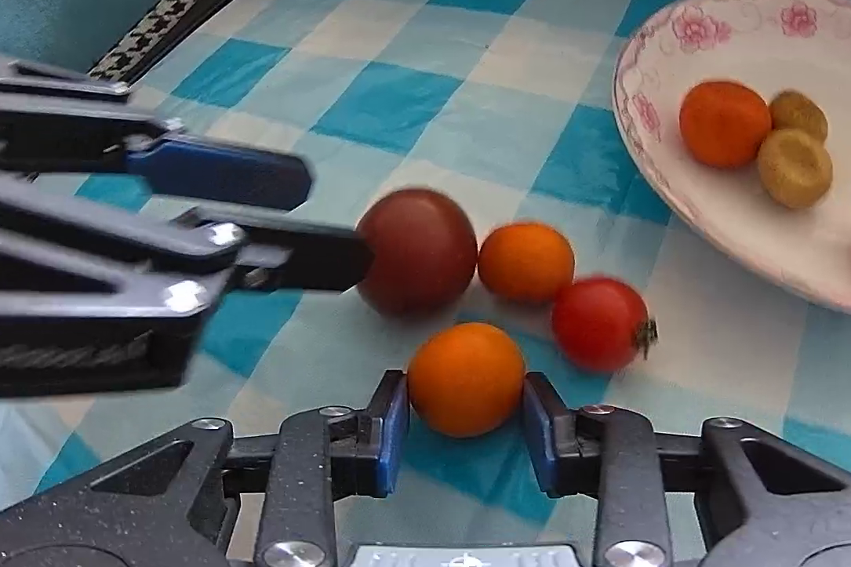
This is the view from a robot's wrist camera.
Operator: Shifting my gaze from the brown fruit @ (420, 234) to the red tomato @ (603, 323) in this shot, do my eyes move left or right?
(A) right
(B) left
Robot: A
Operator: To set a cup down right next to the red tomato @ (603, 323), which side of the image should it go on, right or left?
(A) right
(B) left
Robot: A
